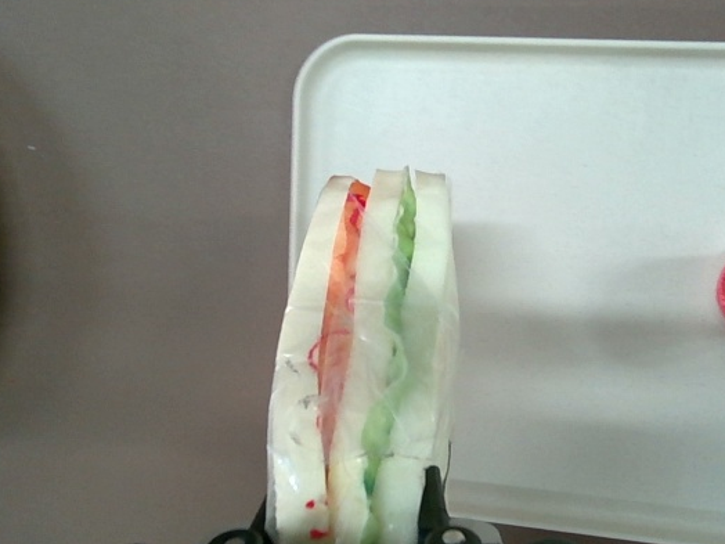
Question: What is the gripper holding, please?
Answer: A wrapped sandwich, possibly a toy

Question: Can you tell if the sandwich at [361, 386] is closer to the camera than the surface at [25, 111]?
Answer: yes

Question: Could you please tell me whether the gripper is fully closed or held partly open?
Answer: The gripper is held partly open, with its fingers apart.

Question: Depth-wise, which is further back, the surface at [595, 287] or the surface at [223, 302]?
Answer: the surface at [223, 302]

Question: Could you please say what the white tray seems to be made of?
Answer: Probably plastic

